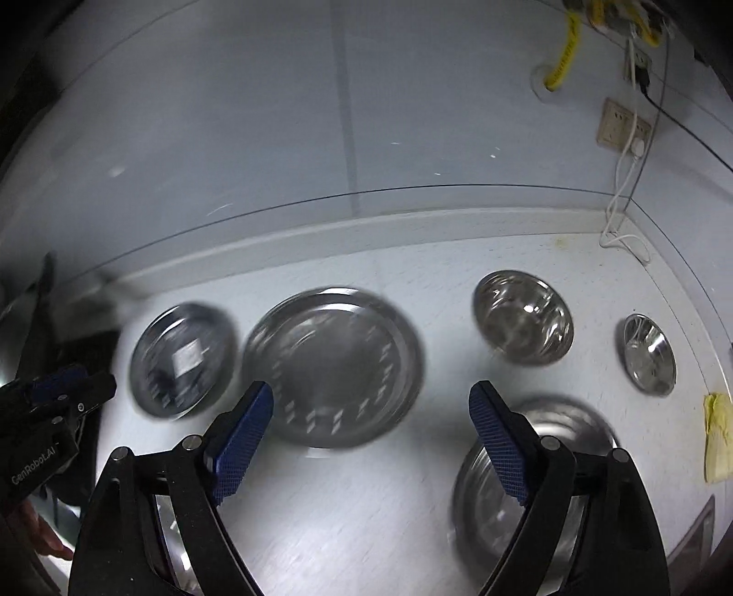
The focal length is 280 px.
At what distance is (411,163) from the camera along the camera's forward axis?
367 mm

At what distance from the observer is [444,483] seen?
25.0 cm

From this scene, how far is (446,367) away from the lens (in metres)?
0.33

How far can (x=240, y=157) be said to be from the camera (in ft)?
1.02

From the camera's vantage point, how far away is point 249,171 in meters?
0.33

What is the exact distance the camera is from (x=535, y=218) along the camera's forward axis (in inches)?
17.56

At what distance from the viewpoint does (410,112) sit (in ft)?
0.97

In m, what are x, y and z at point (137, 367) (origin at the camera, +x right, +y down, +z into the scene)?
(-0.338, 0.088, 0.307)

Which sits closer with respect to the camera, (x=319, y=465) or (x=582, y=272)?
(x=319, y=465)

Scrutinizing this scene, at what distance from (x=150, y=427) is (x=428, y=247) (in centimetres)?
52.2

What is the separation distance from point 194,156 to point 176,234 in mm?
146

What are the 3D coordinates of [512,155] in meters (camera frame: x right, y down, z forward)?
(0.234, -0.242, 0.347)

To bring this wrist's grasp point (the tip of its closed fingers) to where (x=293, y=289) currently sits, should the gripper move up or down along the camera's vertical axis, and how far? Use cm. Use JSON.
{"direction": "up", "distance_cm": 6.6}

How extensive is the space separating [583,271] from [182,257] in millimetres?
740

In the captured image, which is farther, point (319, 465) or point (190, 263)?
point (190, 263)

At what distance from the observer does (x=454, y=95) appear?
27.2 cm

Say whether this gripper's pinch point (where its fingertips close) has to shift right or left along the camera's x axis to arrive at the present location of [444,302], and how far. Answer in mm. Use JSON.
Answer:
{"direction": "right", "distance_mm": 113}

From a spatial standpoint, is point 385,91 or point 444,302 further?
point 444,302

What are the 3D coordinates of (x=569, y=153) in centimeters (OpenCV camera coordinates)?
(35.6, -27.0, 33.1)

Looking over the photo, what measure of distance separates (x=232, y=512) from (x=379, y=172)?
491 millimetres

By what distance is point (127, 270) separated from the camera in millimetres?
390

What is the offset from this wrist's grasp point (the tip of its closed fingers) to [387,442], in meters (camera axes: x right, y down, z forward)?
(0.024, 0.111, 0.155)

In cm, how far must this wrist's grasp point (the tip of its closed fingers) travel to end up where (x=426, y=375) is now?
21.6

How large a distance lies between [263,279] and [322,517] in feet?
1.19

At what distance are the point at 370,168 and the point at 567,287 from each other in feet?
1.25
